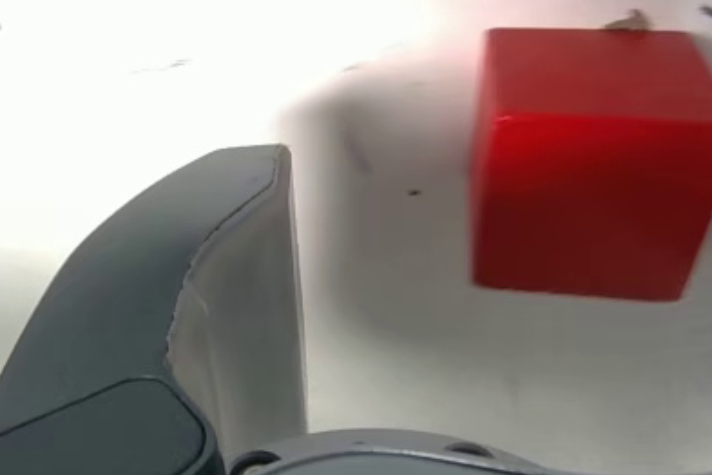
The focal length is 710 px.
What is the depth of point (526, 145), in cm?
12.2
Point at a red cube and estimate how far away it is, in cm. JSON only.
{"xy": [609, 131], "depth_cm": 11.7}
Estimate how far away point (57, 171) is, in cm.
19.7
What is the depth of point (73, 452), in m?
0.07
